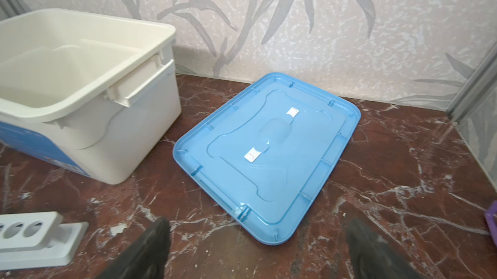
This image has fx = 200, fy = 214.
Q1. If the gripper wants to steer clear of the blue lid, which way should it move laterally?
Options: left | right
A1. left

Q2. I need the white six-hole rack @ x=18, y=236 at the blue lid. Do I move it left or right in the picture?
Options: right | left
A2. right

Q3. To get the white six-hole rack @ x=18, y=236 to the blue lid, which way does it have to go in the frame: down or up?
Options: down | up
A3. up

